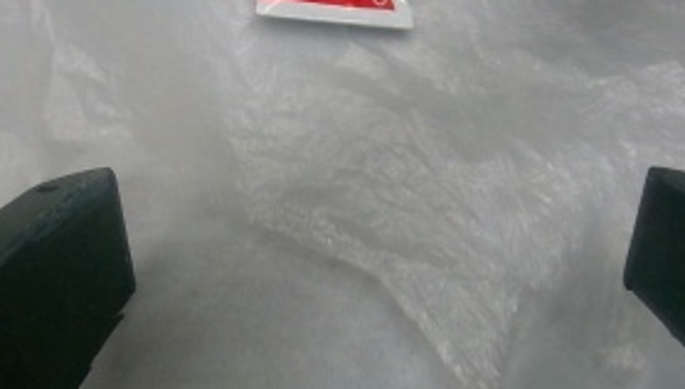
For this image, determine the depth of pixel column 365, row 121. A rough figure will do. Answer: The camera is 4 in from pixel column 365, row 121.
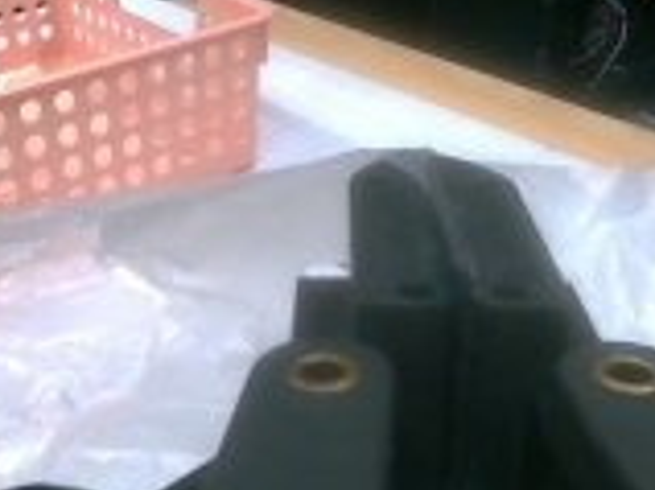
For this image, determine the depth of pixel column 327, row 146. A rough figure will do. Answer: The camera is 19 in from pixel column 327, row 146.
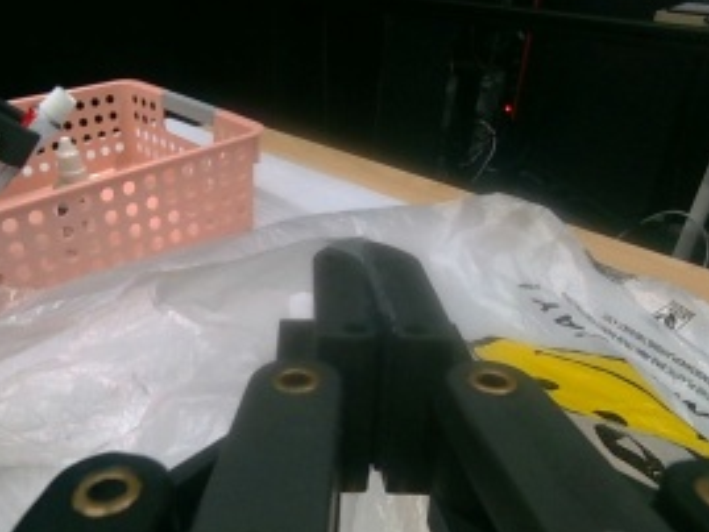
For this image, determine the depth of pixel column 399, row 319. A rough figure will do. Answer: The camera is 3 in from pixel column 399, row 319.
